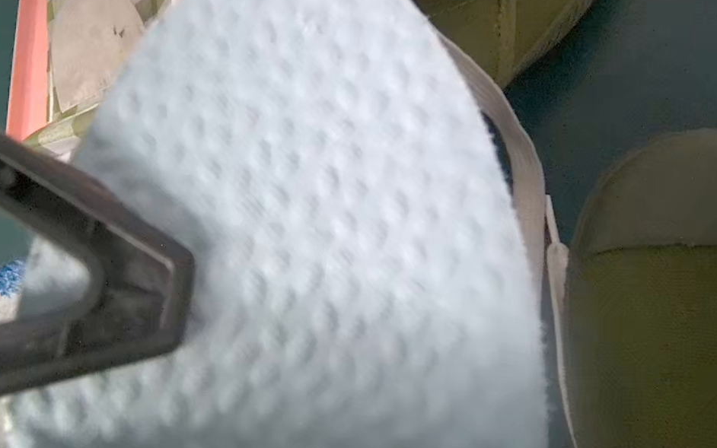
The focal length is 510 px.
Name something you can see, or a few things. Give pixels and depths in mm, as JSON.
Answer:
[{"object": "insole", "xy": [302, 182], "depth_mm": 77}]

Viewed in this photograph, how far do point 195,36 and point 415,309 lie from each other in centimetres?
5.2

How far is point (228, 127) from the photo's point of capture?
0.077 metres

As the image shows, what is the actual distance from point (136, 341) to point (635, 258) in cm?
16.0

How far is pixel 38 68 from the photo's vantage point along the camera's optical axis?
0.380 metres

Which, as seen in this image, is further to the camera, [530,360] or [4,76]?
[4,76]

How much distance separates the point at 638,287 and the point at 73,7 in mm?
377

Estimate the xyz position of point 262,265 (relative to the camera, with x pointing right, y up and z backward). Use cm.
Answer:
(-1.4, -0.5, -7.5)

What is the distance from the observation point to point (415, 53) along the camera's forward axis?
3.06 inches

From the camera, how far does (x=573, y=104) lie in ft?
0.783

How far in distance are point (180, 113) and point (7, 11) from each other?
20.54 inches

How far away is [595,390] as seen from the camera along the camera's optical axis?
0.577 ft

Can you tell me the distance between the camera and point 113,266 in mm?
70

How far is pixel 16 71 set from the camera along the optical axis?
0.375 metres

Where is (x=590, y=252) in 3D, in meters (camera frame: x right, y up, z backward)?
(0.071, -0.007, -0.183)

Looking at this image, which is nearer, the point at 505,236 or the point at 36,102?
the point at 505,236

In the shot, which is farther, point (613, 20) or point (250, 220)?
point (613, 20)

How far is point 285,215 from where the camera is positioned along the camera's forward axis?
0.076 m
